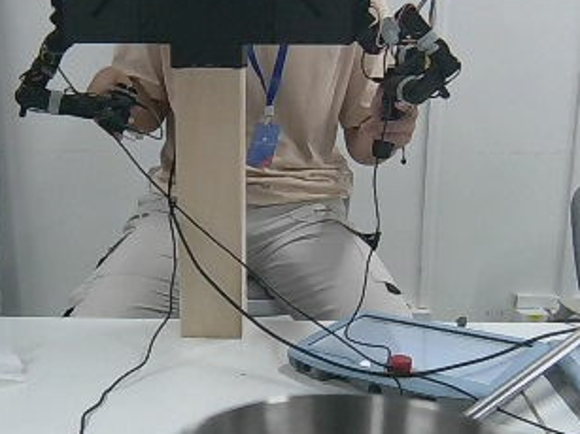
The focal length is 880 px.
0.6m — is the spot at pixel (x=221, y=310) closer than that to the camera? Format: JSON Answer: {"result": false}
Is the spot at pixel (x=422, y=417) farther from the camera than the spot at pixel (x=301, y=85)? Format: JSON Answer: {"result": false}
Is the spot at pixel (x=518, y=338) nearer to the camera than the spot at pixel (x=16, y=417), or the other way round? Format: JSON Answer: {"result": "spot at pixel (x=16, y=417)"}
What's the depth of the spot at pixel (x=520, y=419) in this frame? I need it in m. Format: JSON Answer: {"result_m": 1.02}
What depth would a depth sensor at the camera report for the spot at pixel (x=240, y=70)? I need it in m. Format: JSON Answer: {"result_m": 1.23}
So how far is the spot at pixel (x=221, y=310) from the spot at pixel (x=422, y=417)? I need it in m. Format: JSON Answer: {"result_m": 0.95}
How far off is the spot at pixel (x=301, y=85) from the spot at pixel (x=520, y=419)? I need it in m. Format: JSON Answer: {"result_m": 0.86}
